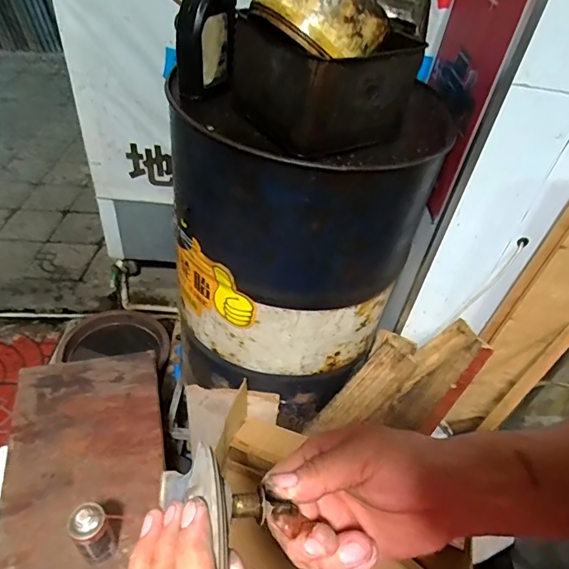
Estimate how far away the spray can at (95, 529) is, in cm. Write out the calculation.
Edge pixels: (78, 506), (105, 561)
Real span: about 11.8 cm
Apparent span = sqrt((105 - 78)^2 + (561 - 506)^2) = 61 px
Focal length: about 460 px
Depth = focal length * real span / apparent span = 460 * 11.8 / 61 = 89.0 cm
